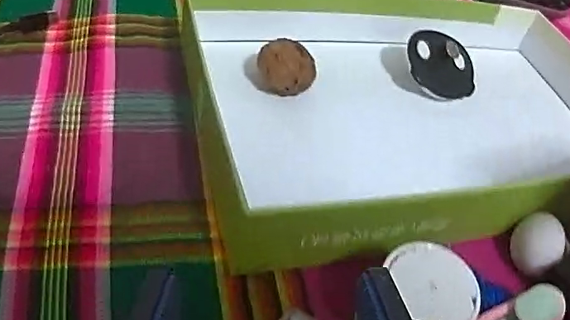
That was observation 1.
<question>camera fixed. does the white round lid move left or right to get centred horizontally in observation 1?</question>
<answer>left</answer>
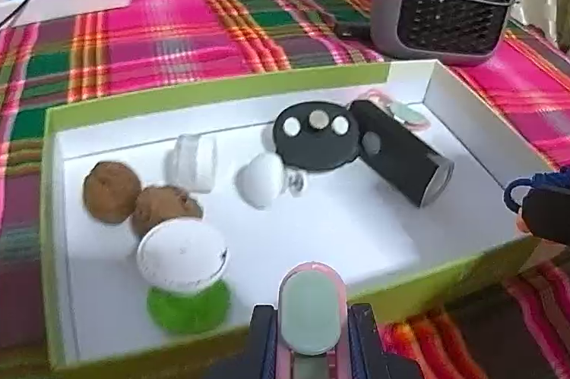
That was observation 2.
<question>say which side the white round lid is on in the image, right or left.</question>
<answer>left</answer>
